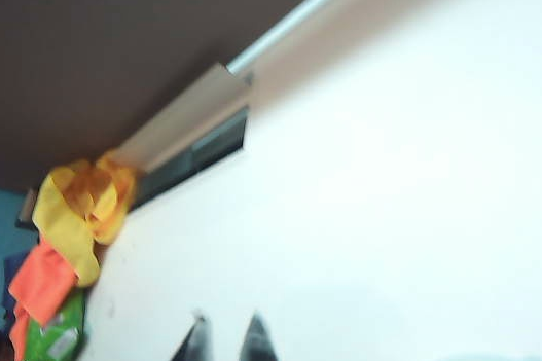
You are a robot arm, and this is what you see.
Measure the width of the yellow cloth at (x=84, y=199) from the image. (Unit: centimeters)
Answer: 13.7 cm
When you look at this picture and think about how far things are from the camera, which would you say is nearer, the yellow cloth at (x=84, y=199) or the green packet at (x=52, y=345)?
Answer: the green packet
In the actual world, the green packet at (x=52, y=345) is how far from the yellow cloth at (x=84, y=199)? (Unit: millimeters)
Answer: 236 mm
